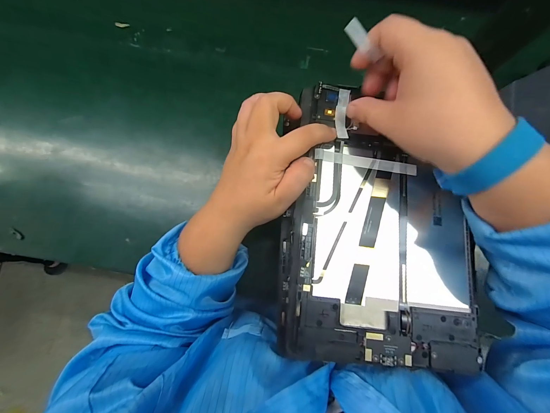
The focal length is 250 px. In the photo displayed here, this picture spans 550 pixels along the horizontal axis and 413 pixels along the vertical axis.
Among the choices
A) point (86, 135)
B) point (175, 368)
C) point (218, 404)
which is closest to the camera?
point (218, 404)

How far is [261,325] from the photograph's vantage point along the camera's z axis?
26.3cm

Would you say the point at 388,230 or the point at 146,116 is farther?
the point at 146,116

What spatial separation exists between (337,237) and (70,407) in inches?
9.10

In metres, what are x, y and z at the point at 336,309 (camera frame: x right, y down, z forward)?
(0.049, 0.082, 0.198)

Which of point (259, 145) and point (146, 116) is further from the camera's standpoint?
point (146, 116)

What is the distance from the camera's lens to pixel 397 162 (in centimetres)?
22.8

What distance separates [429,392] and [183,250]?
0.250m

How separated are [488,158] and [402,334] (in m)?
0.140

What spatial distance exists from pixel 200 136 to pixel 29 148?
0.847 feet

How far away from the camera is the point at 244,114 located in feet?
0.721

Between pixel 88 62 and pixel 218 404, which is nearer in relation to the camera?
pixel 218 404

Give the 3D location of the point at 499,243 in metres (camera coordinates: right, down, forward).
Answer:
(0.155, 0.026, 0.172)

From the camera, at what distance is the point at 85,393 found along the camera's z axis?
17.7 centimetres

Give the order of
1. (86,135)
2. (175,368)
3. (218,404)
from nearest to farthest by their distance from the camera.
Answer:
(218,404) < (175,368) < (86,135)

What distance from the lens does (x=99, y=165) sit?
0.369 metres

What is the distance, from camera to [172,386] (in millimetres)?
193

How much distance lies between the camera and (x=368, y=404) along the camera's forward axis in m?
0.182

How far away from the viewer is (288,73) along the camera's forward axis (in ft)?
1.279

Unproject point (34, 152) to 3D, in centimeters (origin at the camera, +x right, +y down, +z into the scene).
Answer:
(-36.4, -8.1, 37.6)

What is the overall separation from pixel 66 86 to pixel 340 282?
49.3 centimetres

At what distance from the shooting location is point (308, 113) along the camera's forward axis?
23.7cm

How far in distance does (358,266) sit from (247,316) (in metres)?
0.148
